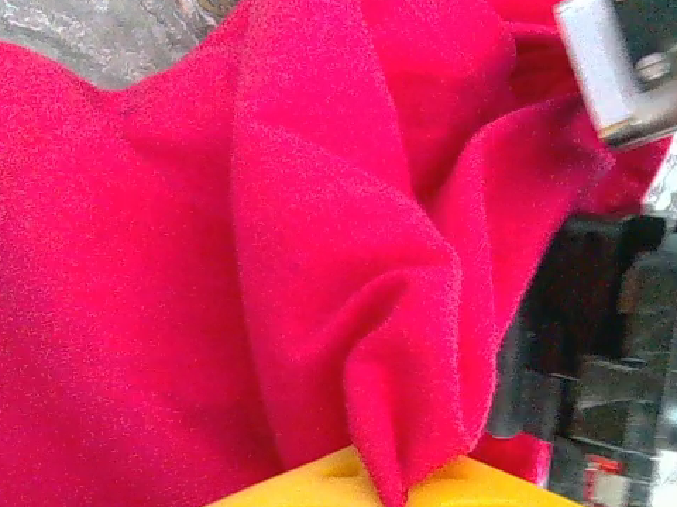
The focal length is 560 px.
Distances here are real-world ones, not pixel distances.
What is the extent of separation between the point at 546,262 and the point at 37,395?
0.466 feet

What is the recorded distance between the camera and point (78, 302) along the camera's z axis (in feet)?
0.501

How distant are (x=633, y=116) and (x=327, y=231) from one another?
71 millimetres

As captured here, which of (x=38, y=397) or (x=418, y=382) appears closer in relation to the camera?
(x=418, y=382)

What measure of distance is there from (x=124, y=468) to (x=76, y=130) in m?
0.095

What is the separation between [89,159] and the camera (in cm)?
16.1

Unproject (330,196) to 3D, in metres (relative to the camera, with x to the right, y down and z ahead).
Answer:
(-0.001, -0.011, 0.108)

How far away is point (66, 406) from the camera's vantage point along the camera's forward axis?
155mm

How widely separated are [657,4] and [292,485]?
0.375 ft

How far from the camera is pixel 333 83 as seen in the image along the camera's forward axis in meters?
0.124

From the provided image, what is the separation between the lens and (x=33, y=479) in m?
0.160

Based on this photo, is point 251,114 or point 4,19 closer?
point 251,114

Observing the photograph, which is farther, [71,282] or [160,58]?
[160,58]

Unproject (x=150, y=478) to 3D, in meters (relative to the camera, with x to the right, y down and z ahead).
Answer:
(-0.052, 0.062, 0.155)

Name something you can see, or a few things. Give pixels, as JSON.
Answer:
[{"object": "red cloth", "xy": [351, 279]}]

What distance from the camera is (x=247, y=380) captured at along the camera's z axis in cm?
16.4

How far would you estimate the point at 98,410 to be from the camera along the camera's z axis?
0.504ft

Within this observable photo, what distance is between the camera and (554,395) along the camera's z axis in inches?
5.44
